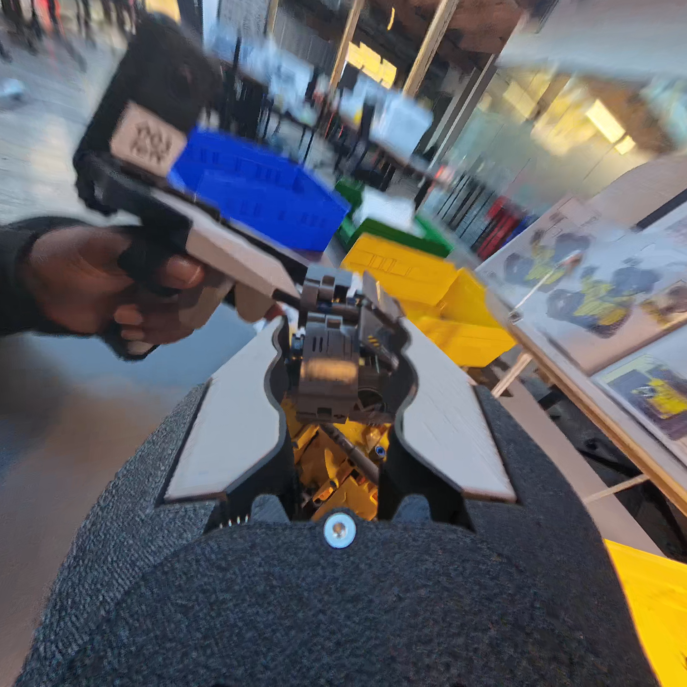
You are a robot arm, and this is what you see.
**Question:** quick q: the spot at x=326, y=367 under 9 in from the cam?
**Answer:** yes

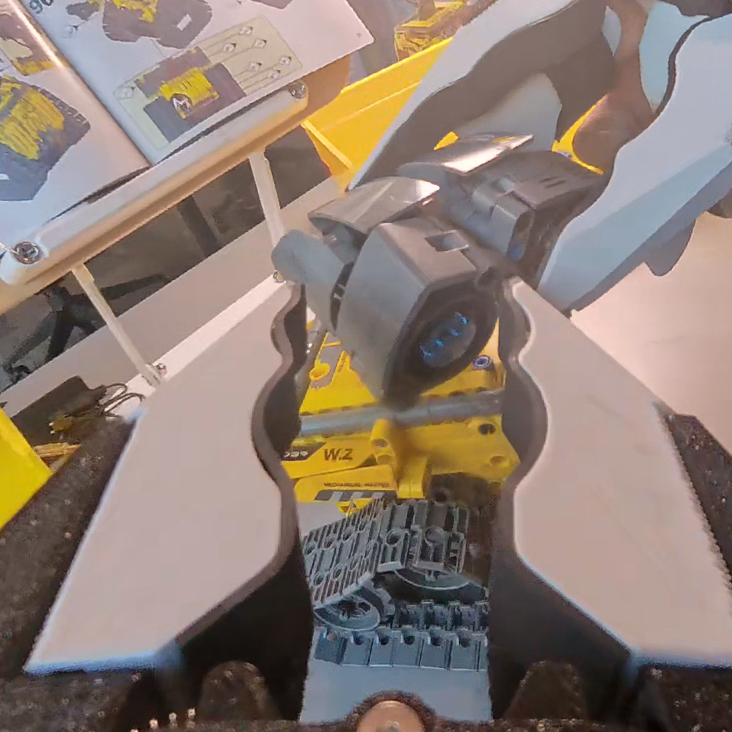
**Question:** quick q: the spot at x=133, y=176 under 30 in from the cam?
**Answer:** yes

